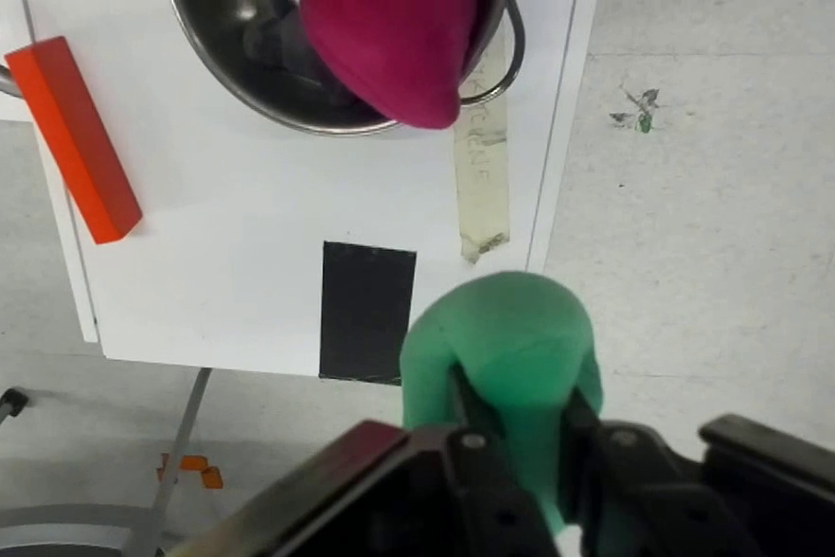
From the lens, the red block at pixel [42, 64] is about 29cm away.
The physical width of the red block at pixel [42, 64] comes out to 3cm.
